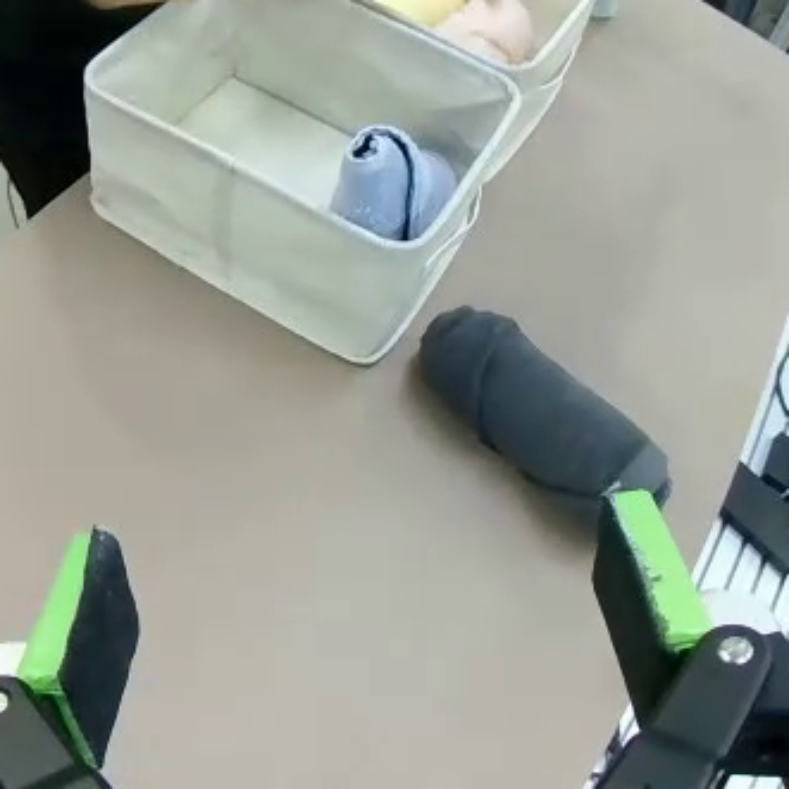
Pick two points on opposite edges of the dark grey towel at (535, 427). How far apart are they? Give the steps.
Physical size: about 7.2 cm
Endpoints: (509, 458), (575, 380)
Apparent size = sqrt((575 - 509)^2 + (458 - 380)^2) = 102 px
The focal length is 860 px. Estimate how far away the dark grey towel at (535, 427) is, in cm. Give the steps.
Depth = focal length * physical size / apparent size = 860 * 7.2 / 102 = 60.7 cm
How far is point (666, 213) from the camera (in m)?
0.780
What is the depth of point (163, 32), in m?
0.670
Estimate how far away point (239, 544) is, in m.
0.564
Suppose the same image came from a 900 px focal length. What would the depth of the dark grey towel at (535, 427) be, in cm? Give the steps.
Depth = focal length * physical size / apparent size = 900 * 7.2 / 102 = 63.5 cm
